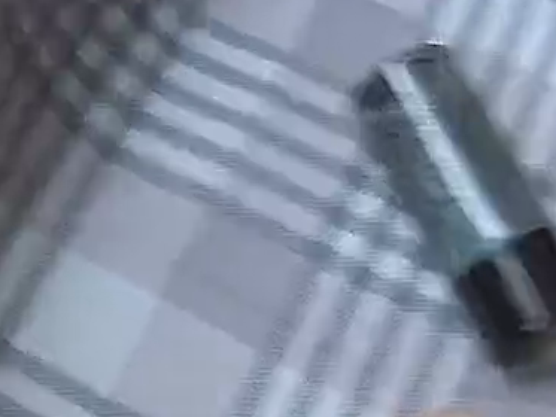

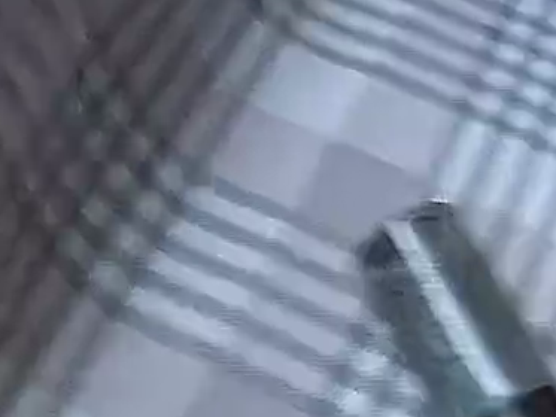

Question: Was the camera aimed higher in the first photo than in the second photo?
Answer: no

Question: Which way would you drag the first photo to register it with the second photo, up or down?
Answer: down

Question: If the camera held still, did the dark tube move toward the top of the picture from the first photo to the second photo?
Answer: no

